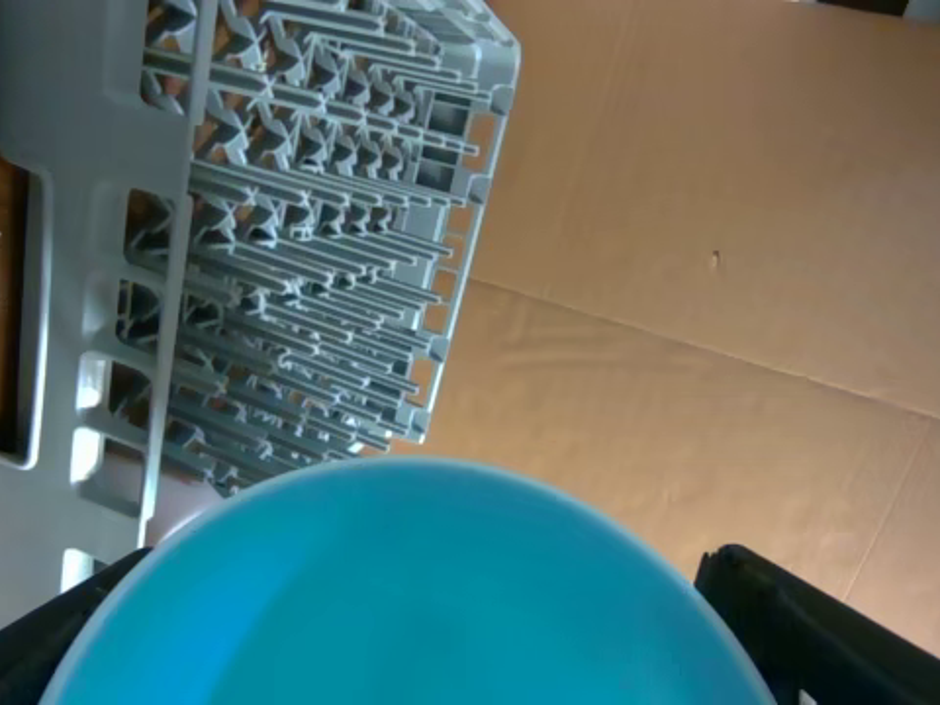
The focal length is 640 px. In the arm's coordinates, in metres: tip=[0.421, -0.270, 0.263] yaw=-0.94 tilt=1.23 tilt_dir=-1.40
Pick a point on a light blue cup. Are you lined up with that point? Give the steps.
Light blue cup: at (398, 580)
Spot straight below the gripper: (429, 579)
Gap right in the picture ≈ -0.002 m
Gap up in the picture ≈ -0.001 m
Picture right, in the arm's axes = (cos(yaw), sin(yaw)) = (cos(-0.94), sin(-0.94)) = (0.590, -0.808)
Picture up, in the arm's axes = (-sin(yaw), cos(yaw)) = (0.808, 0.590)
Move = gap right * picture right + gap up * picture up = -0.002 * (0.590, -0.808) + (-0.001) * (0.808, 0.590) = (-0.002, 0.001) m
New position = tip + move = (0.421, -0.270) + (-0.002, 0.001) = (0.419, -0.269) m
Distance to move = sqrt((-0.002)^2 + 0.001^2) = 0.002 m
Lined up (within 0.02 m)? 0.002 < 0.02, so yes
